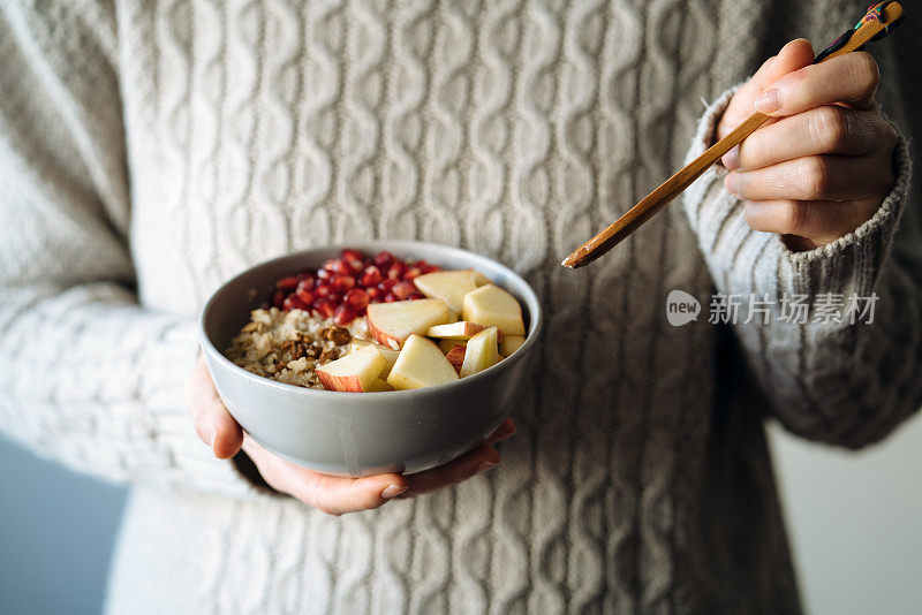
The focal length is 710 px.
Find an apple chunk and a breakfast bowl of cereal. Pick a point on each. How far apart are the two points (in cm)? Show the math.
Apple chunk: at (405, 319), depth ≈ 33.4 cm
Breakfast bowl of cereal: at (372, 354), depth ≈ 30.4 cm
Difference across the image ≈ 1.8 cm
Depth difference = 33.4 - 30.4 = 3.0 cm
Distance = √(difference across the image² + depth difference²) = √(1.8² + 3.0²) = 3.5 cm
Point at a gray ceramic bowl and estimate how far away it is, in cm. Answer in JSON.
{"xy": [363, 414], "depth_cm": 28.7}
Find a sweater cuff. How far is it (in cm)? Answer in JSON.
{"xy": [768, 248], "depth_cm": 34.6}
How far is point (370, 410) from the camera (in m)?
0.286
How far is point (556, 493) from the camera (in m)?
0.445
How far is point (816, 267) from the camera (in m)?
0.327
